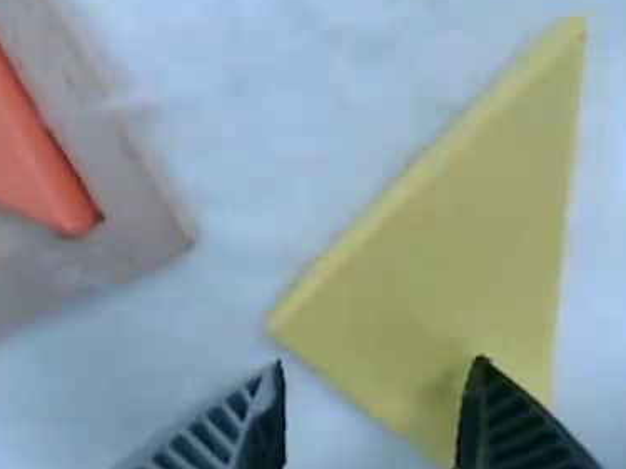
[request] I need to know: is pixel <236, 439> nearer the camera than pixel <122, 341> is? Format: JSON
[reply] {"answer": true}
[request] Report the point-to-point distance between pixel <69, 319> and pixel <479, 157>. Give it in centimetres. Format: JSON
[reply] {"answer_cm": 7.6}
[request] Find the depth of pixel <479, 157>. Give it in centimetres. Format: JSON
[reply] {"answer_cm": 11.9}
